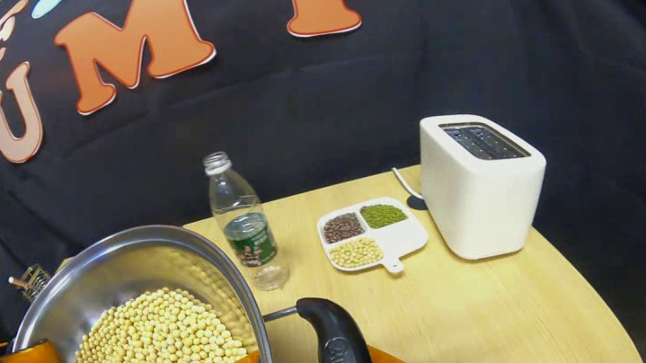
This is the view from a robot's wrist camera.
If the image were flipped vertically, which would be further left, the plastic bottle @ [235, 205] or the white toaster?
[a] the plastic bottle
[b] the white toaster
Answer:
[a] the plastic bottle
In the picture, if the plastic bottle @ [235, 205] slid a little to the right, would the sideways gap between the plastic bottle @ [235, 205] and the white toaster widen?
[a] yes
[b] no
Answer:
[b] no
